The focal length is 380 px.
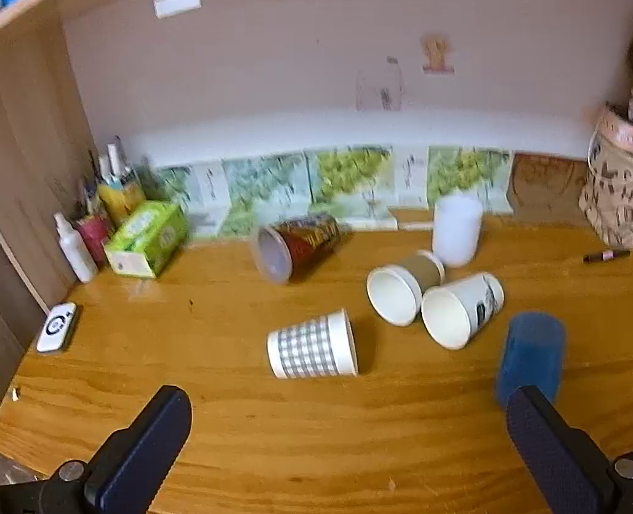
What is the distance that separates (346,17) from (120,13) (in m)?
0.375

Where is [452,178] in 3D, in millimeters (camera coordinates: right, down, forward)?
(236, -141, 623)

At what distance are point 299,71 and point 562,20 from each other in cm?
43.1

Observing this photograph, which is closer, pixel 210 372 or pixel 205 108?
pixel 210 372

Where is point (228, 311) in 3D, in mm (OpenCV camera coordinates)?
(-118, 71, 492)

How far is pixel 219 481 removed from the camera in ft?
1.025

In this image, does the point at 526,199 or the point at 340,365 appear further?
the point at 526,199

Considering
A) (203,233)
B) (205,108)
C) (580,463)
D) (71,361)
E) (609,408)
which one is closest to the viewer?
(580,463)

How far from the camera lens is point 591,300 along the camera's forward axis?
424 millimetres

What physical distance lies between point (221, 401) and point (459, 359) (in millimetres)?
269

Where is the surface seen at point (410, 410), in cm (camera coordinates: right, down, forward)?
(9.4, 15.5, 35.2)

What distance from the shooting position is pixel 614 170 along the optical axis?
0.458 m

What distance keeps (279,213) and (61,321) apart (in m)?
0.414

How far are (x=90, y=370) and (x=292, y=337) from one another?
0.299m

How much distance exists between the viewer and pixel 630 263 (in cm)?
46.6

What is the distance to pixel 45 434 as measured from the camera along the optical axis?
354mm

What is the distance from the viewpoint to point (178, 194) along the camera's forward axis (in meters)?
0.700

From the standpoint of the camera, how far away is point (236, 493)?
0.301m

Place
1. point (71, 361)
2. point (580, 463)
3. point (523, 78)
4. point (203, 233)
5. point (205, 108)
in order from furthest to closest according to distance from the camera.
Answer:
point (203, 233)
point (205, 108)
point (523, 78)
point (71, 361)
point (580, 463)

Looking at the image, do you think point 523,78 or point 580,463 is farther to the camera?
point 523,78

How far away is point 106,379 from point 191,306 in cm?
15.8

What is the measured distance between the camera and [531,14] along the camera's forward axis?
0.420 m

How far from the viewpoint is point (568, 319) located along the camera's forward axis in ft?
1.336
